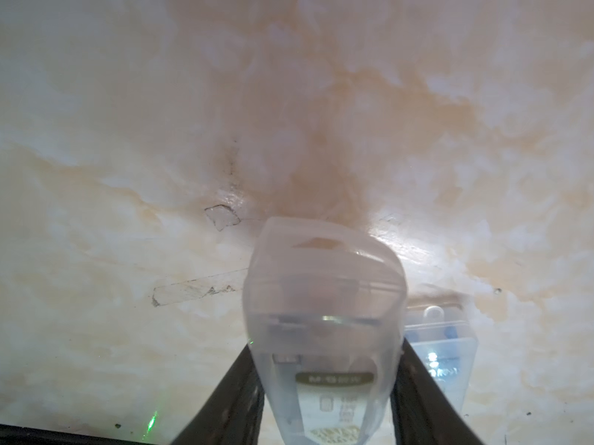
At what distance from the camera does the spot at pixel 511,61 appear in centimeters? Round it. 7
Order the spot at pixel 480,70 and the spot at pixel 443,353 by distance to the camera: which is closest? spot at pixel 480,70
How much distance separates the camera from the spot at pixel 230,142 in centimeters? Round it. 9
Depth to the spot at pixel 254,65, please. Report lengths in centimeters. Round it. 8
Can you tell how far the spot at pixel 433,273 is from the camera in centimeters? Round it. 12
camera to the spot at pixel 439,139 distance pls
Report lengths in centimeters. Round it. 9
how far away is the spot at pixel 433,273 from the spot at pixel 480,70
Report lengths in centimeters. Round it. 8
